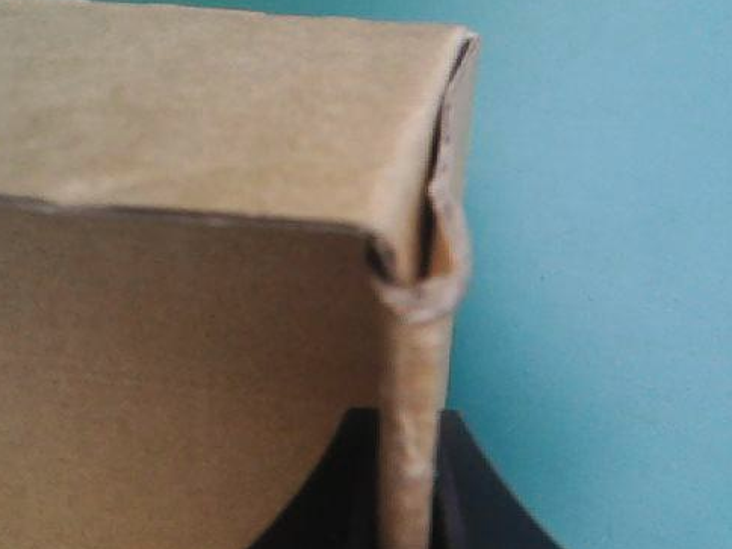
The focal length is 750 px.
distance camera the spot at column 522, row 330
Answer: about 238 mm
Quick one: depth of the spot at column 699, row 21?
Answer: about 237 mm
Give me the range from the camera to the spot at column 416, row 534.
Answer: about 92 mm
